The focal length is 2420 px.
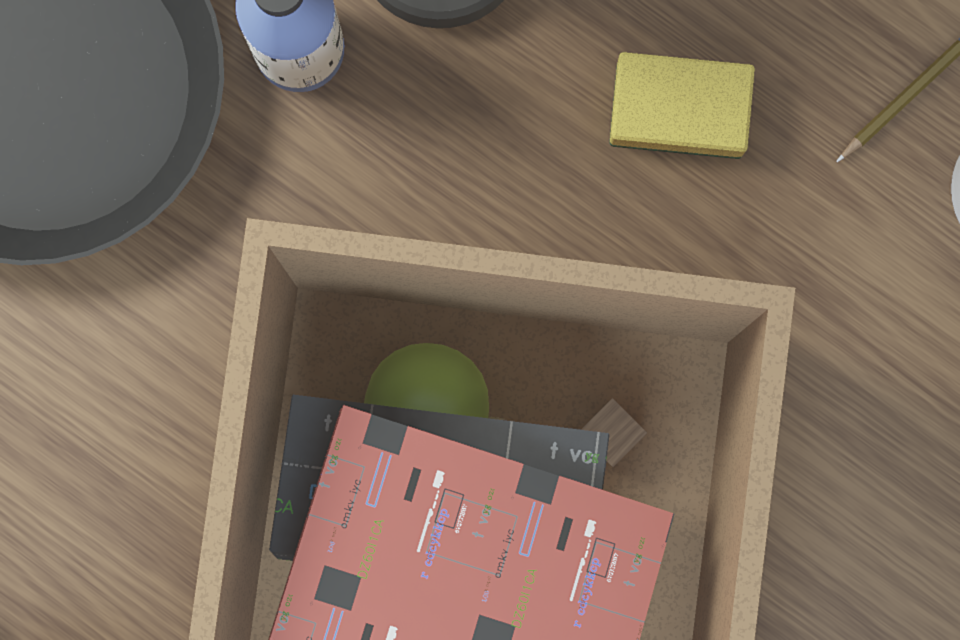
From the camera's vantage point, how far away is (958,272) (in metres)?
1.534

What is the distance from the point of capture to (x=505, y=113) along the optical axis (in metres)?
1.544

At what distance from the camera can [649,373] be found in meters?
1.525

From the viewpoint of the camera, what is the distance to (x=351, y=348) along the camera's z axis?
1527 mm

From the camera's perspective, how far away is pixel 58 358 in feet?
5.016

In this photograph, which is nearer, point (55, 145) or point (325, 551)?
point (325, 551)

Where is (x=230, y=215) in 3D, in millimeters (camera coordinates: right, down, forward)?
(-159, -66, 1538)

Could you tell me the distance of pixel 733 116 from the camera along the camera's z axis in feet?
4.958

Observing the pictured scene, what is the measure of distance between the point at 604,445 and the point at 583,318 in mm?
119

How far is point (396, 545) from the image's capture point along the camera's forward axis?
135.0 cm

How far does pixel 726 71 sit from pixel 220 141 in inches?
12.74

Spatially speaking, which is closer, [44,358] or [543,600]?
[543,600]

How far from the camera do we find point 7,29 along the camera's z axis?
1545mm

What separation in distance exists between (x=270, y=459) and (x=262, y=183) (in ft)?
0.589

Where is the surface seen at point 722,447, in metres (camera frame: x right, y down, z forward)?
(0.147, 0.078, 1.471)

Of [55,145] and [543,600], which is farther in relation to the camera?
[55,145]

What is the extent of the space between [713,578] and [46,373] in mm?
440
